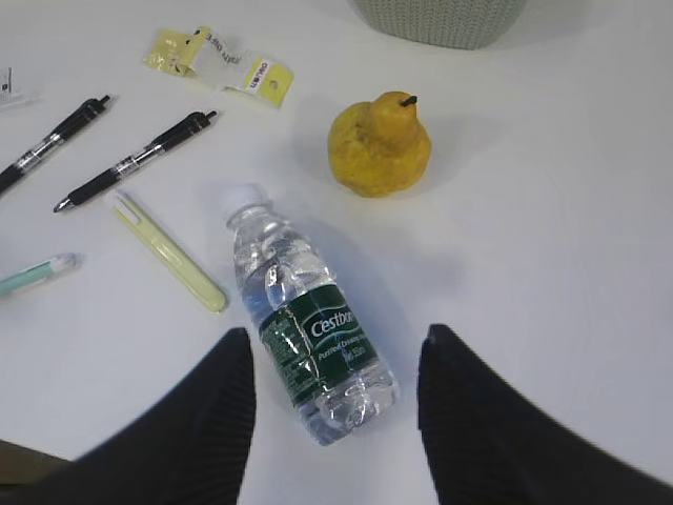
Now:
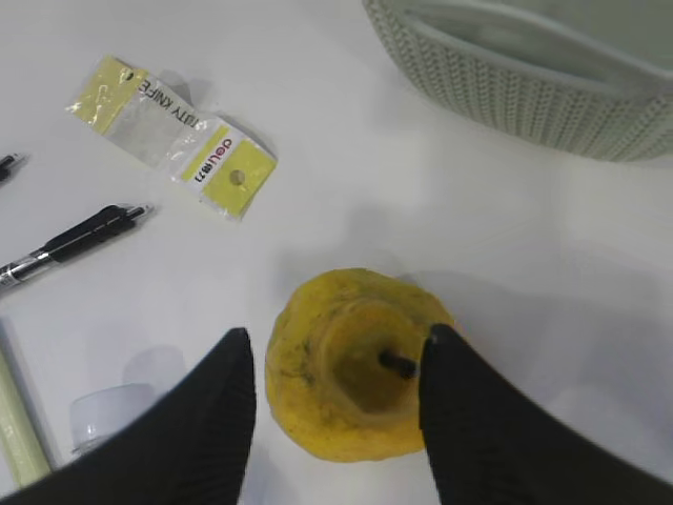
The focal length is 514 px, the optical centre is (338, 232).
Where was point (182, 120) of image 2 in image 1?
[226, 60]
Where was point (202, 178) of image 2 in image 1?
[254, 85]
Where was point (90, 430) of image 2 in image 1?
[238, 204]
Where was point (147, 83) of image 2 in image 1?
[210, 35]
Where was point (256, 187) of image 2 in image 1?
[285, 90]
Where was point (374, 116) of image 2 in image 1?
[347, 43]
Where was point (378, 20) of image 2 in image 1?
out of view
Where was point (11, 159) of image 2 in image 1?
[107, 98]
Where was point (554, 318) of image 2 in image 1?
[460, 125]
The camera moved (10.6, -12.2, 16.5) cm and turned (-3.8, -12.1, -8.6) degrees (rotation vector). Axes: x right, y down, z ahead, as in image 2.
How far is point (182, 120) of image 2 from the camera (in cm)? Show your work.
Same point in image 1: (226, 60)
Lens distortion: small
Corrected for the turn = (226, 60) rotated by (3.8, 12.1, 8.6) degrees = (364, 18)
Parallax in x = 364 - 182 = 182 px
Pixels from centre = 364 - 338 = 26 px
Depth = (focal length · move right - pixels from centre · move ahead) / parallax = (514 · 10.6 - 26 · 16.5) / 182 = (5448.4 - 429) / 182 = 5019.4 / 182 = 27.6 cm
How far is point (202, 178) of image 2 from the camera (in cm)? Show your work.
Same point in image 1: (254, 85)
Lens distortion: small
Corrected for the turn = (254, 85) rotated by (3.8, 12.1, 8.6) degrees = (388, 46)
Parallax in x = 388 - 202 = 186 px
Pixels from centre = 388 - 338 = 50 px
Depth = (focal length · move right - pixels from centre · move ahead) / parallax = (514 · 10.6 - 50 · 16.5) / 186 = (5448.4 - 825) / 186 = 4623.4 / 186 = 24.9 cm
